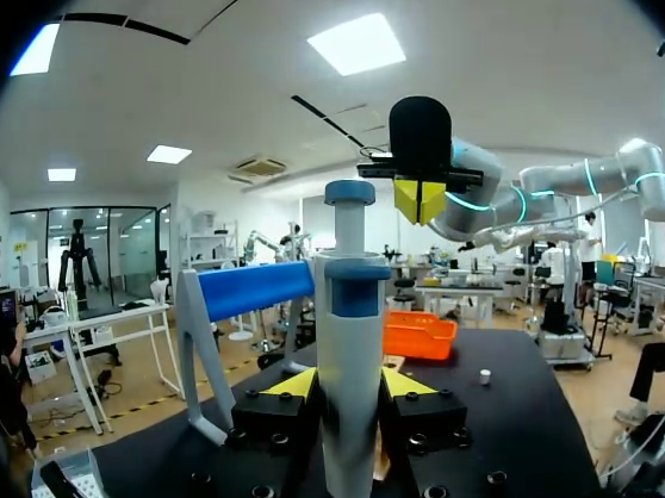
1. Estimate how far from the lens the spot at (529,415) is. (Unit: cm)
~26.4 cm
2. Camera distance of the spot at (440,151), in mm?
~244 mm
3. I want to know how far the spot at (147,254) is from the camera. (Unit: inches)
~182.2 in
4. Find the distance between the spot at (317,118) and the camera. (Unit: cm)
~275.3 cm
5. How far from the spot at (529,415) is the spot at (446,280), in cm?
~173.5 cm
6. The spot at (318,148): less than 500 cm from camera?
yes
